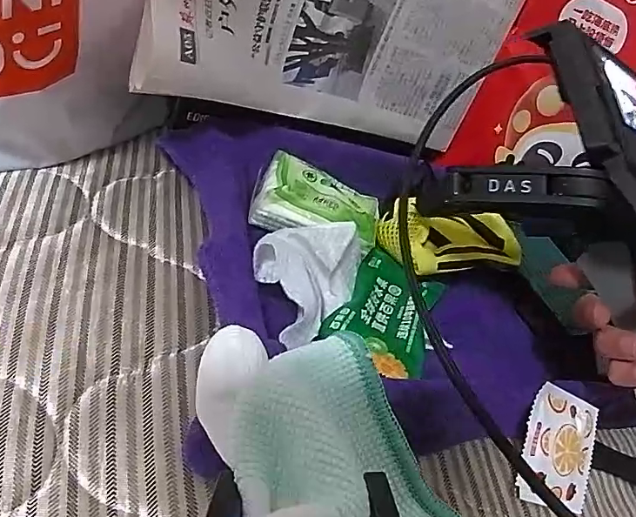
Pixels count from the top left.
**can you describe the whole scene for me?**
a purple cloth is spread out on a striped, quilted surface with small packets, a white cloth and a yellow and black item on it. a newspaper, a red printed item and a white bag with a red patch sit along the top. a pale green cloth is near the bottom, and a hand and some black equipment show on the right.

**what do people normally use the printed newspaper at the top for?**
it's normally used for reading the news.

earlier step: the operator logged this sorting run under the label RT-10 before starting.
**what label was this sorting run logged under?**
it was logged under RT-10.

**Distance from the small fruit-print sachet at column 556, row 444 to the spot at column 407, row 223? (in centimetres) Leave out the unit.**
15.3

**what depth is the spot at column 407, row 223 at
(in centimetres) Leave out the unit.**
31.7

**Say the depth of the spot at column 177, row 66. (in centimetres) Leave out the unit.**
26.1

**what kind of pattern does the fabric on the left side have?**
it has thin dark and light stripes with curvy stitched loops running over them.

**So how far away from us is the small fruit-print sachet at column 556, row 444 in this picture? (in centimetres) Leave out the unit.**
25.4

